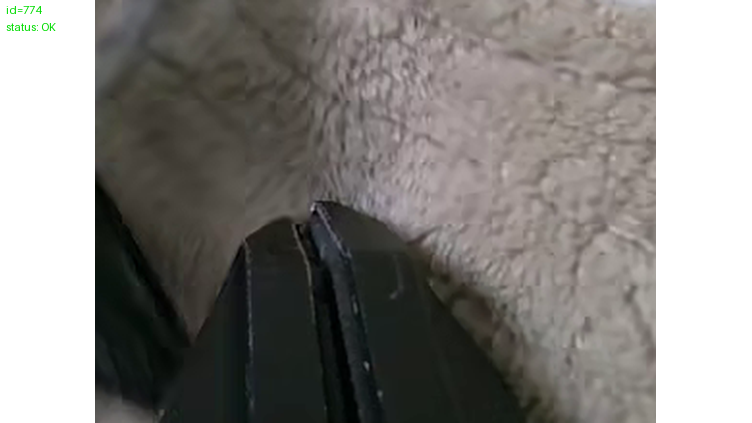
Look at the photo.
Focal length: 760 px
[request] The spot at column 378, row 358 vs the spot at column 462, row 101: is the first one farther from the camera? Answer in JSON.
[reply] {"answer": false}
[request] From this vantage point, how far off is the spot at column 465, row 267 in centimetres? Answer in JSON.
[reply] {"answer_cm": 8.9}
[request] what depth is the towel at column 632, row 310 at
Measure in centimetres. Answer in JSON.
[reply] {"answer_cm": 8.0}
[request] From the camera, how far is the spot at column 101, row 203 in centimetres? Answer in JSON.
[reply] {"answer_cm": 10.0}
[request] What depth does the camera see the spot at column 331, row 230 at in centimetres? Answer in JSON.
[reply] {"answer_cm": 8.5}
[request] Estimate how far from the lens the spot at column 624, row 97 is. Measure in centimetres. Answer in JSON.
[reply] {"answer_cm": 9.1}
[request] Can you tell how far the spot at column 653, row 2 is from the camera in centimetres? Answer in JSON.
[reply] {"answer_cm": 9.4}
